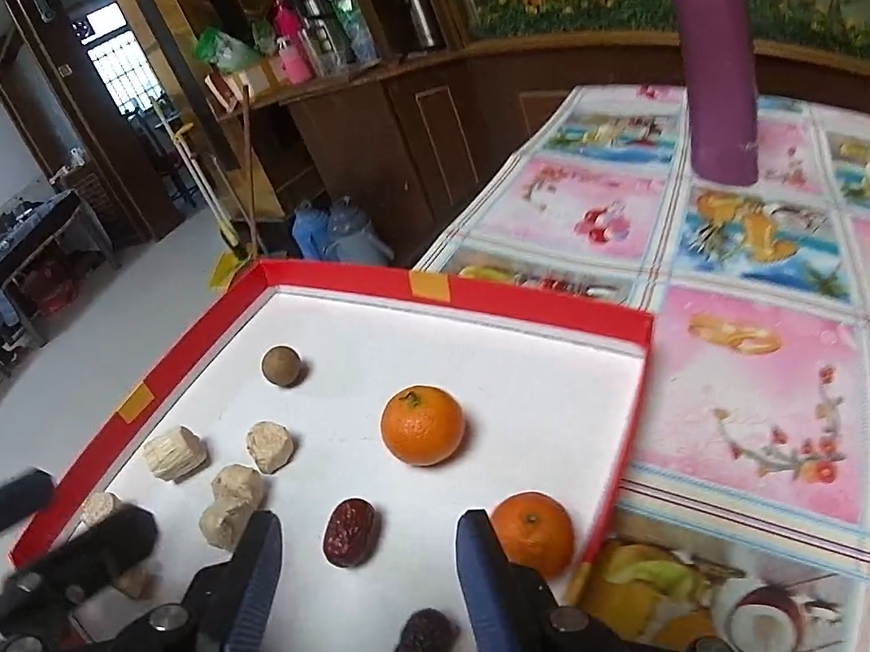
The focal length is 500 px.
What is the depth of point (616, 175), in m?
0.351
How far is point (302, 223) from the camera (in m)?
1.652
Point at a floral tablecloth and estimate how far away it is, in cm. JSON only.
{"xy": [779, 393], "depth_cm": 17.9}
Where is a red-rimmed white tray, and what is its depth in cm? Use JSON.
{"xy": [535, 303], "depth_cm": 23.9}
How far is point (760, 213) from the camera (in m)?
0.263
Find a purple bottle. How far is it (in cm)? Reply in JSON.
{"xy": [714, 51], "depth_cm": 22.7}
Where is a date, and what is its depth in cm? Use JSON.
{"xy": [352, 532], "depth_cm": 19.2}
